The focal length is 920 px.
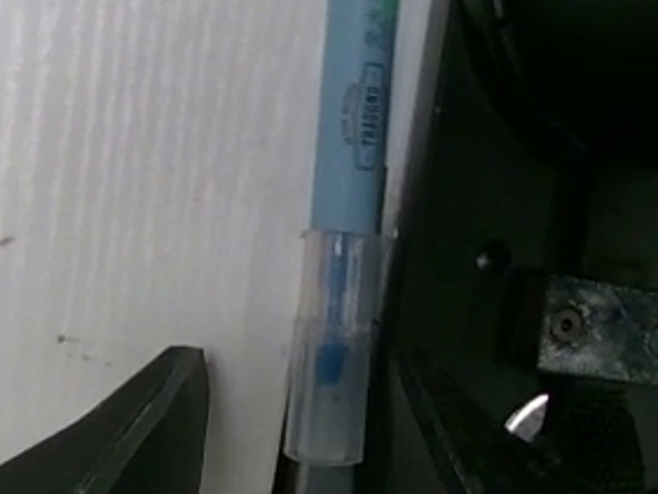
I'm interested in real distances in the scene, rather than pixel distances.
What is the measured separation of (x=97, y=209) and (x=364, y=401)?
54 millimetres

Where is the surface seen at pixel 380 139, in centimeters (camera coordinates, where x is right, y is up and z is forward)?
(0.8, 1.8, 15.1)

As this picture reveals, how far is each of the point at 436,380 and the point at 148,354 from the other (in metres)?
0.051

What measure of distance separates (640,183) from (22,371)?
10.9 centimetres

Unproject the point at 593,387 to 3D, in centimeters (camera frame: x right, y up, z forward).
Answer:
(4.6, -2.5, 15.9)

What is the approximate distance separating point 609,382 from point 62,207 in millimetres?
97

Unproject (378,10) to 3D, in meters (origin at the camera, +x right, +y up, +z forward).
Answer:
(0.008, 0.038, 0.149)

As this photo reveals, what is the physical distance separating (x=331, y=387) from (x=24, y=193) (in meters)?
0.058

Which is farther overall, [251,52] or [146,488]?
[251,52]

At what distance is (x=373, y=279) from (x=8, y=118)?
0.063 m

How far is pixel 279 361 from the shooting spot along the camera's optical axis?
155 mm

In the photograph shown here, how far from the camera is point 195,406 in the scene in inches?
5.46

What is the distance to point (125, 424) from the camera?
0.346 feet

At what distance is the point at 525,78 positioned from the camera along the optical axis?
143 millimetres

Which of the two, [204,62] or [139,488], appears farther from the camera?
[204,62]

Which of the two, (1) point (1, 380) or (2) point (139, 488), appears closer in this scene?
(2) point (139, 488)

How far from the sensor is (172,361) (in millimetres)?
134

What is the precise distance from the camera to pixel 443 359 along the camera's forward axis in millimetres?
154

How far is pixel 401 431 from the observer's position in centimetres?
12.6

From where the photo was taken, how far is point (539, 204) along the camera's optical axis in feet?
0.514

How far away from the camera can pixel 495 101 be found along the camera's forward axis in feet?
0.495
